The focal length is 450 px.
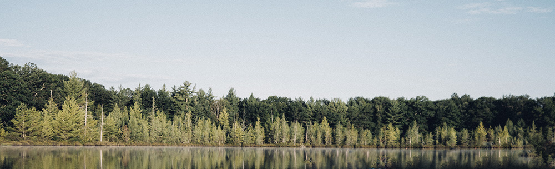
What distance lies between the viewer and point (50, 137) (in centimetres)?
7419

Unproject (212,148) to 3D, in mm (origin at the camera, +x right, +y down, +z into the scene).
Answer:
(-11095, 10907, 76500)

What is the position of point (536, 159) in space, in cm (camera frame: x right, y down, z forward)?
(2290, 659, 3969)

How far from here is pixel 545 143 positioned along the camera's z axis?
37438 millimetres

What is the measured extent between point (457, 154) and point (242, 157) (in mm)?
34638

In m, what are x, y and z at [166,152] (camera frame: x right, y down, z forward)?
(-14.57, 8.87, 59.16)

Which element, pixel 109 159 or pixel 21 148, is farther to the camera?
pixel 21 148

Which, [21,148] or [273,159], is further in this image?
[21,148]

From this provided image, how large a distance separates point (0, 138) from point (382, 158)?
2310 inches

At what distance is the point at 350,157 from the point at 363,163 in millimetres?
10474

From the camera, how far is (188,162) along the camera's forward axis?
134 ft

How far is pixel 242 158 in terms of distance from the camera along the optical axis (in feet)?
157

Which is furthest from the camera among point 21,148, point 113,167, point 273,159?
point 21,148

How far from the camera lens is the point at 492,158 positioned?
54.5 m

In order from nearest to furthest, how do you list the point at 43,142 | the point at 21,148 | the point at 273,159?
the point at 273,159 < the point at 21,148 < the point at 43,142

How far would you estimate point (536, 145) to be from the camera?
3816 centimetres

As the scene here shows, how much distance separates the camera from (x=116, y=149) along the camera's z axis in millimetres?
62000

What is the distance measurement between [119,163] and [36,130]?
1767 inches

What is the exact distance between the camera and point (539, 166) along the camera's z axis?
38.5 m

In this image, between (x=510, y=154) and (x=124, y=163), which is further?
(x=510, y=154)

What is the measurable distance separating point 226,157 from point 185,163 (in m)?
9.83

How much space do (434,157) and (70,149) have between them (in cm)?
4677

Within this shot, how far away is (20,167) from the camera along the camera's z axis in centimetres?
3138
